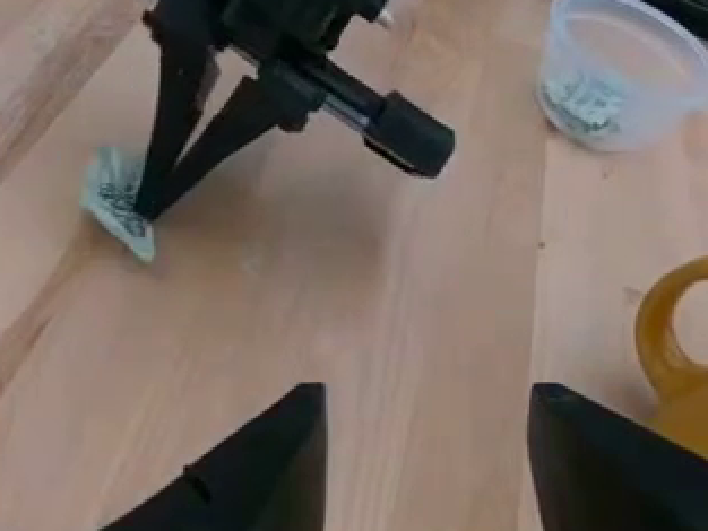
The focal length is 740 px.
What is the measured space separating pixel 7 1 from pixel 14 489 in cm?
25.4

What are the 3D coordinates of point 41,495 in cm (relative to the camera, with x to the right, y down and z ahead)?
(-9.6, 7.1, 22.2)

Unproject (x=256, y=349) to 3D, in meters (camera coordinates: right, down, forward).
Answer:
(-0.037, 0.032, 0.278)

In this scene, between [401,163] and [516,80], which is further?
[516,80]

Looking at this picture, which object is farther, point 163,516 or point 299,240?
point 299,240

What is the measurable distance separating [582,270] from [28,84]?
0.902 feet

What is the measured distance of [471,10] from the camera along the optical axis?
49.1 cm

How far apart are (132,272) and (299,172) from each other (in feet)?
0.322

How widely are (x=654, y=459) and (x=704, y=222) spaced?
382mm

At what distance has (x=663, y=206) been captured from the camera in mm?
415

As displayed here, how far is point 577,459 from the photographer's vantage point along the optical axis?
0.284ft

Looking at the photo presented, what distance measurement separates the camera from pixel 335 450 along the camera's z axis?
0.261 meters

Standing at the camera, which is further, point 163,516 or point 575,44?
point 575,44

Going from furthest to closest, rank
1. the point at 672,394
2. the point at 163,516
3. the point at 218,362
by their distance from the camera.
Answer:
the point at 672,394 > the point at 218,362 > the point at 163,516

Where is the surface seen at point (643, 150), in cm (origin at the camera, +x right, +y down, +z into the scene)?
(17.6, -7.0, 44.6)

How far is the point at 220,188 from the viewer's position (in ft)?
1.066

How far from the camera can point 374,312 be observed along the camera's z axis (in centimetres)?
30.6

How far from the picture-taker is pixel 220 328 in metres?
0.280

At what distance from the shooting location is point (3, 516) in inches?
8.49

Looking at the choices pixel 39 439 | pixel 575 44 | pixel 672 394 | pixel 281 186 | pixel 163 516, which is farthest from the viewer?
pixel 575 44

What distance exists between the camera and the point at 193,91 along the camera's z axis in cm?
28.7

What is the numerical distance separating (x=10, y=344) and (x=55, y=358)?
1.6 cm

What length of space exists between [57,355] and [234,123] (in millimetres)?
110
